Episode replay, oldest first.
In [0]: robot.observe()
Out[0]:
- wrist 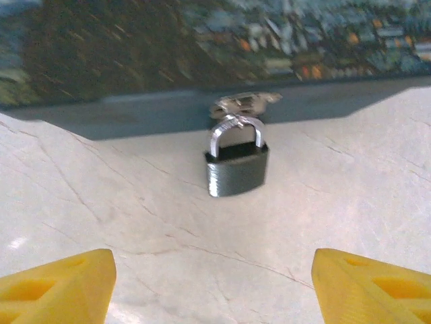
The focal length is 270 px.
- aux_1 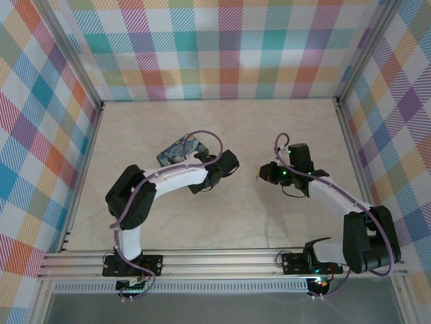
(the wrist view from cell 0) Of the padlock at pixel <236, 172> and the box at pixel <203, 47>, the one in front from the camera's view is the box.
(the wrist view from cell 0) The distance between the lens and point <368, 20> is 3.3 in.
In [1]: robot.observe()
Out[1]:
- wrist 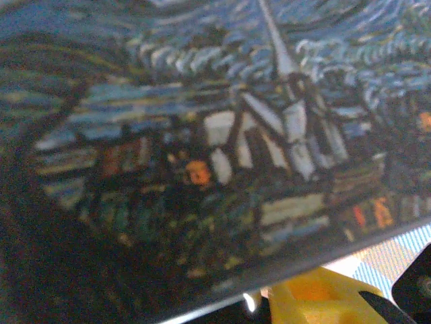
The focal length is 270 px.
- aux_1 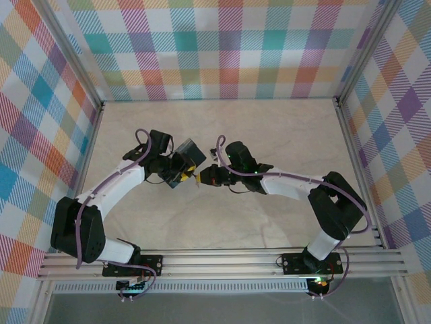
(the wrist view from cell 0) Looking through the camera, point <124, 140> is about 5.9 in away.
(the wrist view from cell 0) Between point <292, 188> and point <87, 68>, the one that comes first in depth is point <87, 68>.
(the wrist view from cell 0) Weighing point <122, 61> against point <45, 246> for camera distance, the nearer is point <122, 61>.
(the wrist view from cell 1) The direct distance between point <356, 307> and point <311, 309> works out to 0.4 in.
